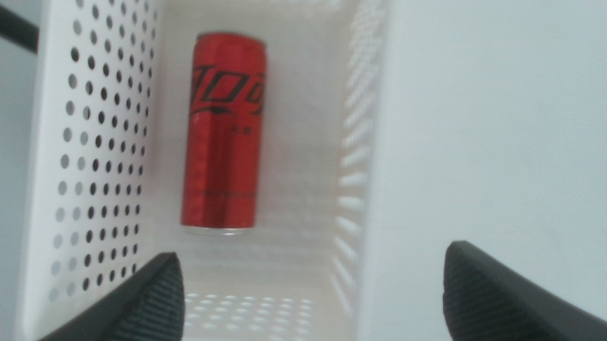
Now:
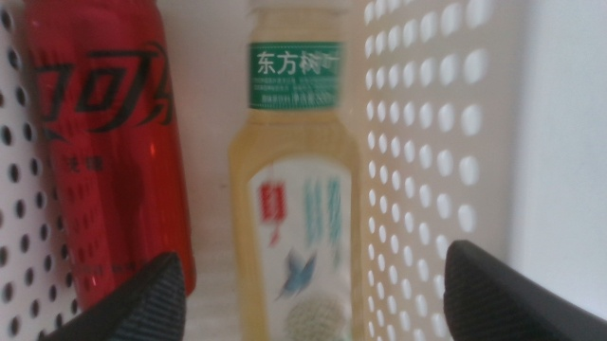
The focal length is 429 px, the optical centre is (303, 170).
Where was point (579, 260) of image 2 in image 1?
[517, 238]
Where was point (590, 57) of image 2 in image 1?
[514, 86]
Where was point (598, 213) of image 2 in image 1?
[530, 201]
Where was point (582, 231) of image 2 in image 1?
[517, 215]
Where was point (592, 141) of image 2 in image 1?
[520, 146]
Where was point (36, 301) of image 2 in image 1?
[127, 204]
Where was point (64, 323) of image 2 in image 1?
[138, 230]
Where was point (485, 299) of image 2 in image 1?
on the gripper
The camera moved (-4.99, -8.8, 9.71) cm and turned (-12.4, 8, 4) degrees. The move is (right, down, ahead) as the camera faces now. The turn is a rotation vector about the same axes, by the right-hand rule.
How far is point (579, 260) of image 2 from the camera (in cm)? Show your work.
In image 1: (517, 238)
Lens distortion: small
With the camera's turn undone = (517, 238) rotated by (12.4, -8, -4) degrees = (446, 131)
Shift in x = 446 - 579 = -133 px
Pixels from centre = 446 - 303 = 143 px
Depth = (focal length * move right - pixels from centre * move ahead) / shift = (429 * (-4.99) - 143 * 9.71) / (-133) = (-2140.71 - 1388.53) / (-133) = -3529.24 / (-133) = 26.5 cm
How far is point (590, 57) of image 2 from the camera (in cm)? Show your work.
In image 1: (514, 86)
Lens distortion: small
With the camera's turn undone = (514, 86) rotated by (12.4, -8, -4) degrees = (446, -21)
Shift in x = 446 - 590 = -144 px
Pixels from centre = 446 - 303 = 143 px
Depth = (focal length * move right - pixels from centre * move ahead) / shift = (429 * (-4.99) - 143 * 9.71) / (-144) = (-2140.71 - 1388.53) / (-144) = -3529.24 / (-144) = 24.5 cm
